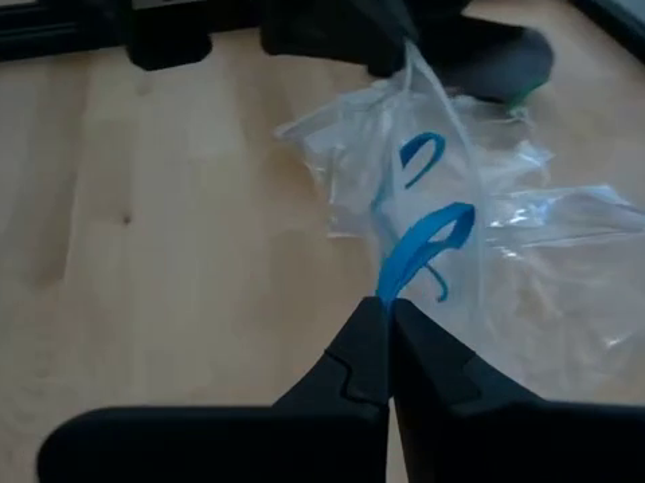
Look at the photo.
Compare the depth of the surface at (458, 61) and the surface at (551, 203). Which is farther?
the surface at (458, 61)
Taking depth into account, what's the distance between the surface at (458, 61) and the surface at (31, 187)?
about 35.5cm
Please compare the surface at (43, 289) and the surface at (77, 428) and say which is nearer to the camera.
the surface at (77, 428)
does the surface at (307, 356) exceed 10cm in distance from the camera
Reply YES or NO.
YES
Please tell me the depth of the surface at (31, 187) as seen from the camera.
about 33.2cm
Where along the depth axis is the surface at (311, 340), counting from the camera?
about 25.0cm
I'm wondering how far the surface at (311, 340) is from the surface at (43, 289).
about 17.2cm
